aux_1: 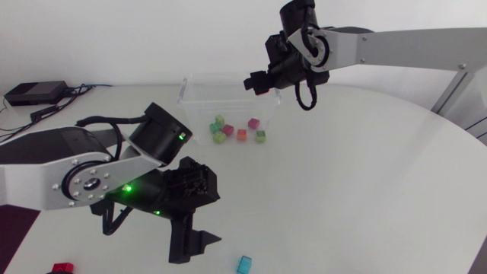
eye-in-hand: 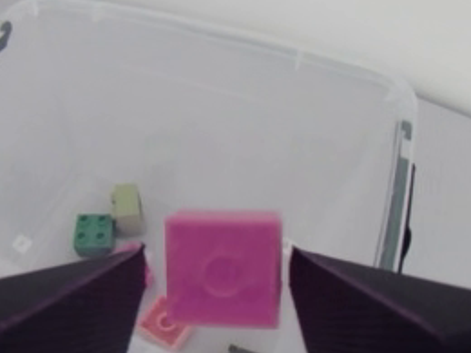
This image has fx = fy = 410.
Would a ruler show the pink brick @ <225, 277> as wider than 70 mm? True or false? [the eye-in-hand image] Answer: false
